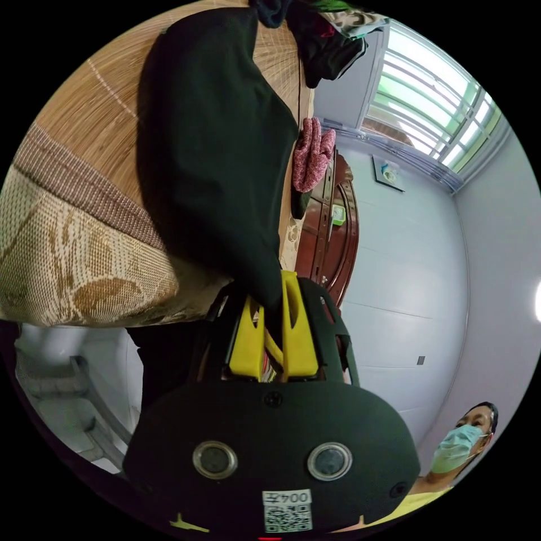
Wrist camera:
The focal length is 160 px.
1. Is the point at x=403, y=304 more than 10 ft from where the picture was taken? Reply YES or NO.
NO.
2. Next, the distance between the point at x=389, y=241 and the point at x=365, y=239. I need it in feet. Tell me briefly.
I'd say 1.3 ft.
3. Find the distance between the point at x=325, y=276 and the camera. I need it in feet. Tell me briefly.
That's 5.5 ft.
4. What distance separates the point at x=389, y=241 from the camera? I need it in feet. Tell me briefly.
5.9 ft or so.
